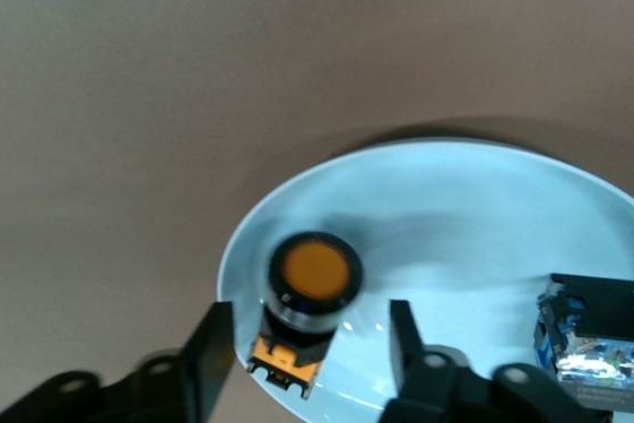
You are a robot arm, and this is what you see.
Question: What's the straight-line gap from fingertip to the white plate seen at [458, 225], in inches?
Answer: 2.6 inches

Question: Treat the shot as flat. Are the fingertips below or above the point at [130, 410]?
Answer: above

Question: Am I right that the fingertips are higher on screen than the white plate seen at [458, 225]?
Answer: no

